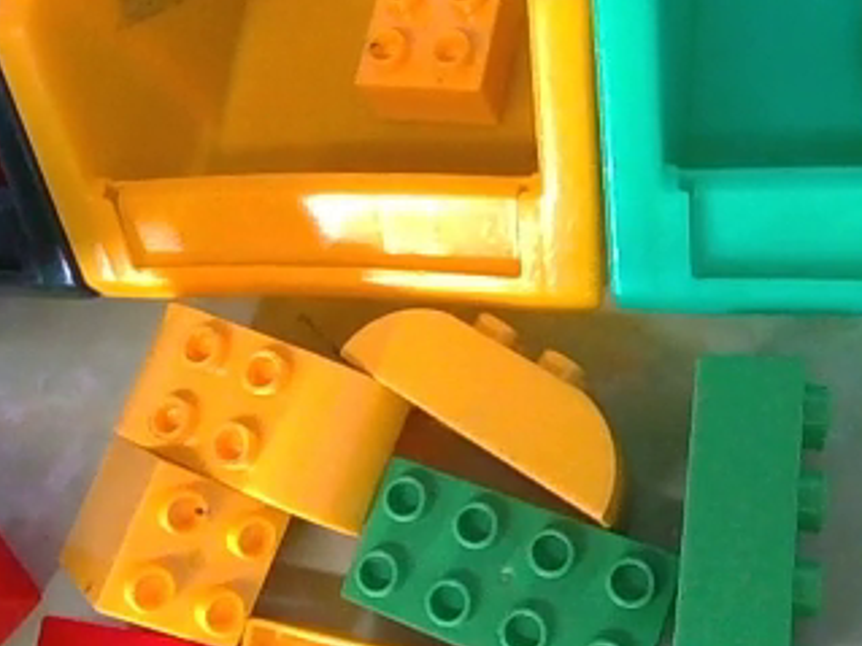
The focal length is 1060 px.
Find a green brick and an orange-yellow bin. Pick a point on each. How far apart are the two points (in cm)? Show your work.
Green brick: pixel (541, 593), depth ≈ 20.5 cm
Orange-yellow bin: pixel (176, 39), depth ≈ 25.9 cm
Gap across the image ≈ 14.7 cm
Depth gap = 25.9 - 20.5 = 5.4 cm
Total distance = sqrt(gap across the image^2 + depth gap^2) = sqrt(14.7^2 + 5.4^2) = 15.7 cm
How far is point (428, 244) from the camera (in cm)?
21.4
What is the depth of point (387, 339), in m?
0.215
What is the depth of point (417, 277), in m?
0.216
